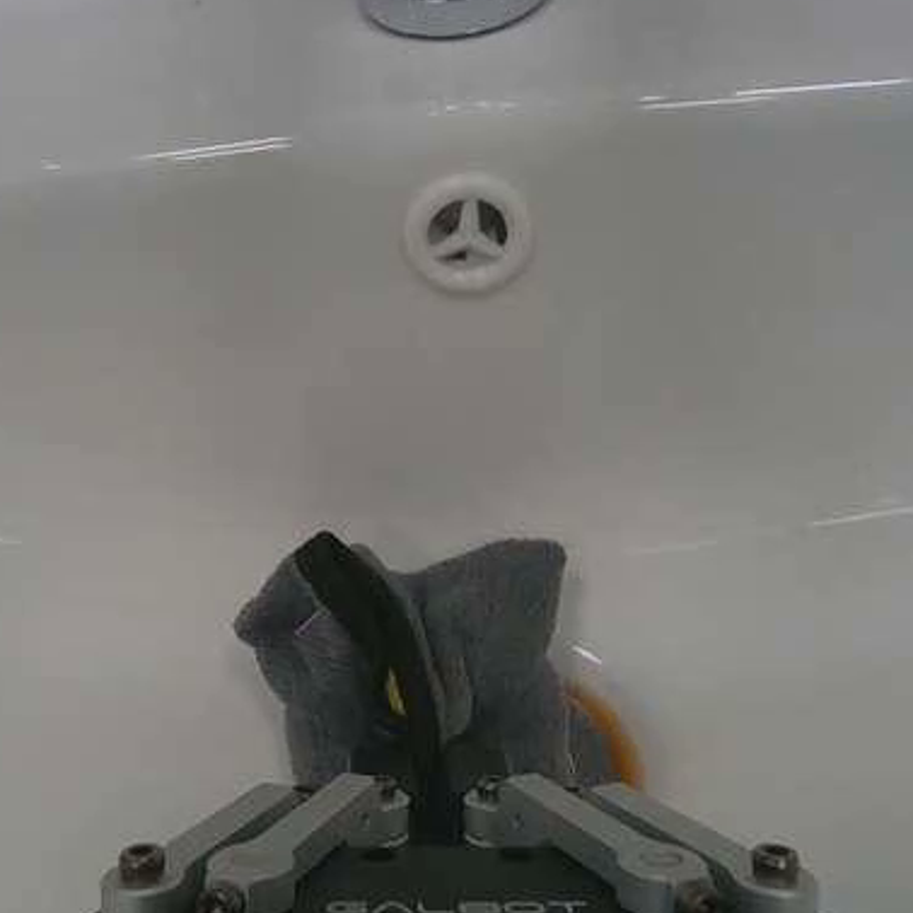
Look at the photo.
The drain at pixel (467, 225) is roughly 29 millimetres across.
